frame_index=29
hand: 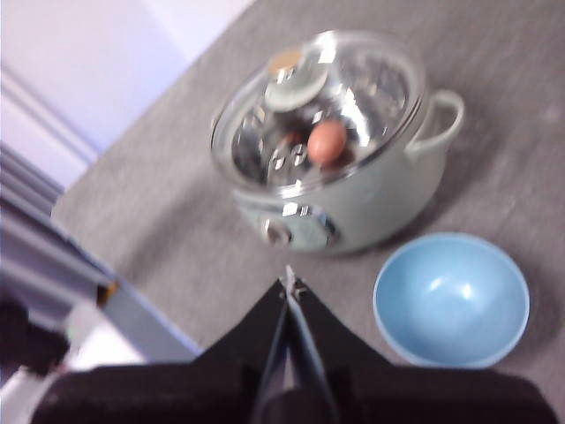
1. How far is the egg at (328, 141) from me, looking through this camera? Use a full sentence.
In camera coordinates, the egg at (328, 141) has a depth of 45.4 centimeters.
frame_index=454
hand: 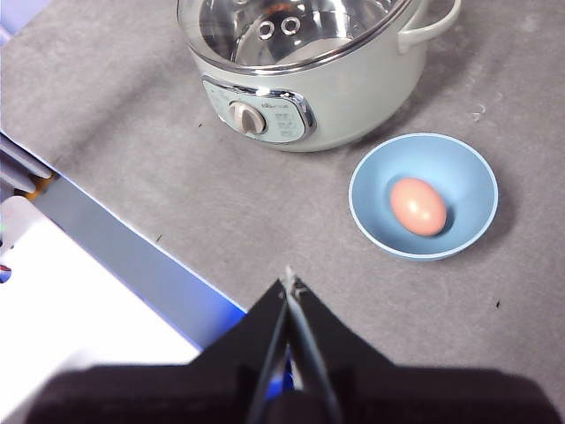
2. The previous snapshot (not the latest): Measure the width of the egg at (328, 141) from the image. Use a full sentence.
The real width of the egg at (328, 141) is roughly 4.4 centimeters.
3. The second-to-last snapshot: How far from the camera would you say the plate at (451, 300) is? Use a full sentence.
From where the picture was taken, the plate at (451, 300) is about 37.1 centimeters away.
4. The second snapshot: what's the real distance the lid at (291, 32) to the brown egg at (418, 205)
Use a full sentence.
The brown egg at (418, 205) lies at a distance from the lid at (291, 32) of about 28.3 centimeters.
